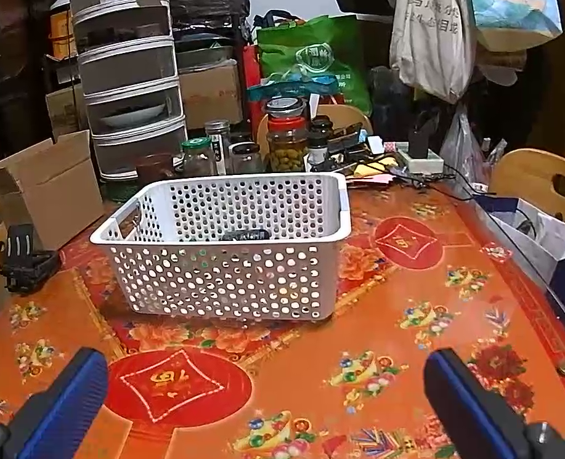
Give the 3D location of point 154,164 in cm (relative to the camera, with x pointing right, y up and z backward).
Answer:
(-26.5, 13.7, -74.9)

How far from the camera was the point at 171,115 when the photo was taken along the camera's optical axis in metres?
0.85

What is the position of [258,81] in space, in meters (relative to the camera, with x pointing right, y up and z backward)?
(-0.088, 0.568, -1.376)

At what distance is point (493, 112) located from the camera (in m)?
1.03

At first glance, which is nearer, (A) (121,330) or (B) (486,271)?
(A) (121,330)

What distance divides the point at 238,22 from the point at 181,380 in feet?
3.88

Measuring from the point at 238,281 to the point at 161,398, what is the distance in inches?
6.02

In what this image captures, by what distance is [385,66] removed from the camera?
4.441 feet

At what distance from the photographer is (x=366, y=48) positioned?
4.373 ft

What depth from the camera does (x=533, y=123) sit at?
106.2 cm

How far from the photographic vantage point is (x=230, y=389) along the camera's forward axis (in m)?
0.36

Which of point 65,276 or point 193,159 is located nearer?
point 65,276

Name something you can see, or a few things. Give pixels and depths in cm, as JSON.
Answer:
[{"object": "chairs", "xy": [557, 193], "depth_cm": 70.1}]

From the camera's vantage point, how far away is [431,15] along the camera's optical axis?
0.83 meters

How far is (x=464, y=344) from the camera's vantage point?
387mm

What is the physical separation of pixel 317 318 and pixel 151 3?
745 mm

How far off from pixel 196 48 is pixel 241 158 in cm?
58.1
